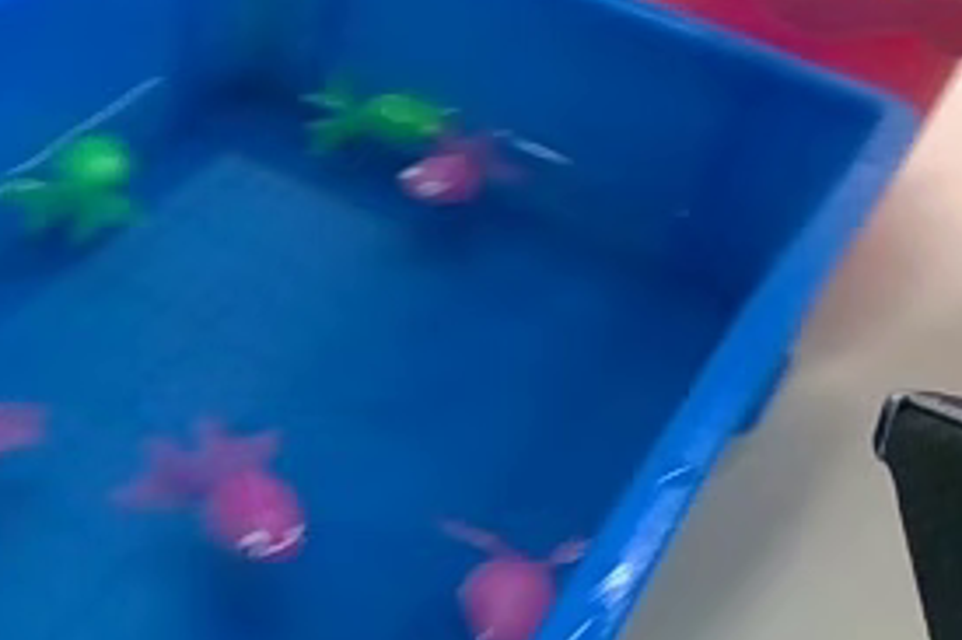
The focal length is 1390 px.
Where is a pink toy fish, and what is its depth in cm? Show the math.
Pixel: (250, 508)
Edge pixels: (149, 449), (304, 513)
Size in pixels = sqrt((304 - 149)^2 + (513 - 449)^2) = 168 px
Actual size ≈ 3.7 cm
Distance = focal length * actual size / size in pixels = 1390 * 3.7 / 168 = 30.6 cm
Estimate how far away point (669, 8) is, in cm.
34.3
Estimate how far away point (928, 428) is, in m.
0.09
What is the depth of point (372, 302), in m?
0.35
